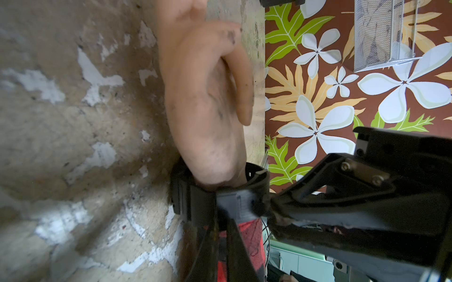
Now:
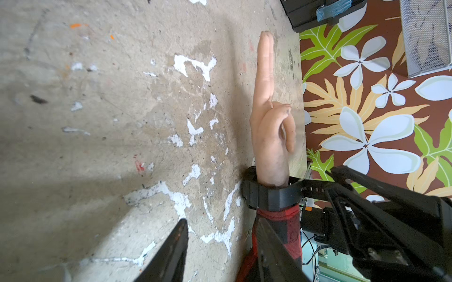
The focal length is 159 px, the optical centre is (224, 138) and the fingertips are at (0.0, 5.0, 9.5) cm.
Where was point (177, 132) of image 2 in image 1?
[42, 67]
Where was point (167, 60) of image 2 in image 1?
out of view
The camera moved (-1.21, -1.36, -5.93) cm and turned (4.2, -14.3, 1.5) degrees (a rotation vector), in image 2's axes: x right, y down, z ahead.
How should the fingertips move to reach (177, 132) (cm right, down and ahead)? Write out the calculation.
Same point in image 1: (42, 67)
Lens distortion: small
Without the rotation = (42, 67) rotated by (-4.2, 14.3, -1.5) degrees = (116, 96)
Disparity in x = 116 - 177 = -61 px
Pixels from centre = 116 - 224 = -108 px
Depth = (focal length · move right - pixels from centre · move ahead) / disparity = (159 · (-1.21) - (-108) · (-5.93)) / (-61) = (-192.39 - 640.44) / (-61) = -832.83 / (-61) = 13.7 cm
Right of the camera = (x - centre x) · depth / focal length = (177 - 224) · 13.7 / 159 = -4.0 cm
Down from the camera = (y - centre y) · depth / focal length = (132 - 138) · 13.7 / 159 = -0.5 cm
Offset = (right, down, depth) - fingertips = (-4.0, -0.5, 13.7) - (0.0, 5.0, 9.5) = (-4.0, -5.5, 4.2) cm
Between the fingers? no
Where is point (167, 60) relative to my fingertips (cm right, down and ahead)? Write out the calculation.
Same point in image 1: out of view, so can't triangulate
Depth ≈ 13.0 cm
Right of the camera ≈ -4.7 cm
Down from the camera ≈ -6.0 cm
Offset = (right, down, depth) - fingertips = (-4.7, -6.0, 13.0) - (0.0, 5.0, 9.5) = (-4.7, -11.0, 3.5) cm
Between the fingers? no
